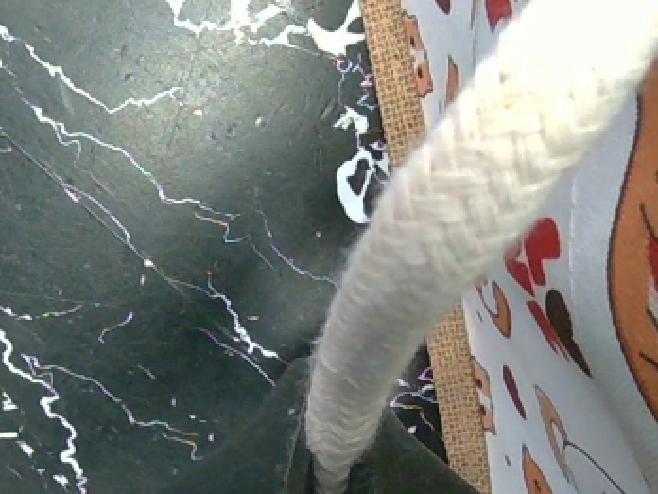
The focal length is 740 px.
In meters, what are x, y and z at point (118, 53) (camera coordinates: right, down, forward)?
(-0.061, -0.055, 0.218)

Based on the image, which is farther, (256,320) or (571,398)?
(256,320)

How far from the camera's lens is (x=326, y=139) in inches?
8.99

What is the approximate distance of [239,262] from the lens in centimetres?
22.9

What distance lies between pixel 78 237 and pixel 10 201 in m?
0.022

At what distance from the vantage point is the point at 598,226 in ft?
0.336

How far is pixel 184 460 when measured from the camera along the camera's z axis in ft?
0.766

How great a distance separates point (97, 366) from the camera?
0.227 meters

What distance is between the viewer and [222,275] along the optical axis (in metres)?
0.229

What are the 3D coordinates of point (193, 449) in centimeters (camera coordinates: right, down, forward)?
(-4.3, 6.4, 23.4)

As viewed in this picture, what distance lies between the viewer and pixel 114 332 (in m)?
0.227

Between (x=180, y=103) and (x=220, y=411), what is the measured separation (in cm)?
9.5

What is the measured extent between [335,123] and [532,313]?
4.26 inches

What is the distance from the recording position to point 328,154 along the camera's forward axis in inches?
9.01

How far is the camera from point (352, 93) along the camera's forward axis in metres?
0.228

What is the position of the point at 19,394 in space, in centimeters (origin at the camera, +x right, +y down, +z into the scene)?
(-9.4, 4.5, 22.5)

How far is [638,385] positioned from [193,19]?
16.9 cm

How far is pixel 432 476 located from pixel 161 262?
0.499ft

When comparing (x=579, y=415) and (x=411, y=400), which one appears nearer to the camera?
(x=579, y=415)

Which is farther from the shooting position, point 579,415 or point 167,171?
point 167,171

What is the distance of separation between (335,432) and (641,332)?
41 mm
